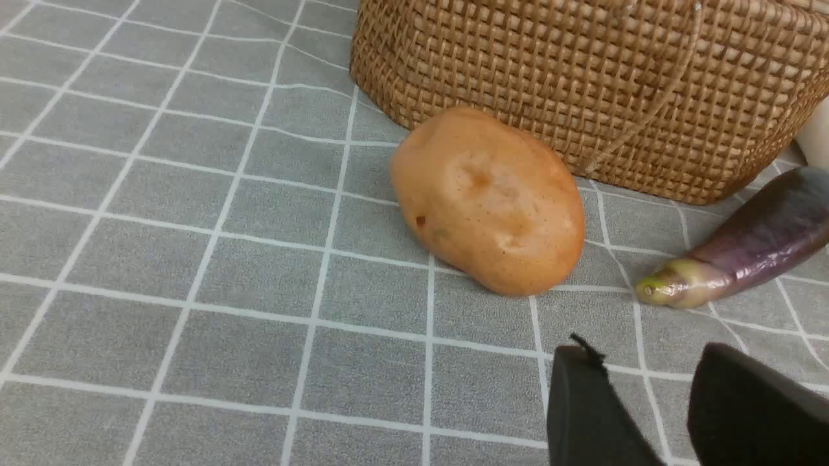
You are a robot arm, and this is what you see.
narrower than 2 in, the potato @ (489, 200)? No
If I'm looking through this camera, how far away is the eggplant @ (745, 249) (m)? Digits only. 0.29
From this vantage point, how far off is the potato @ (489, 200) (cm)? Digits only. 24
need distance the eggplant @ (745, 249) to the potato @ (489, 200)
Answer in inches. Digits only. 6
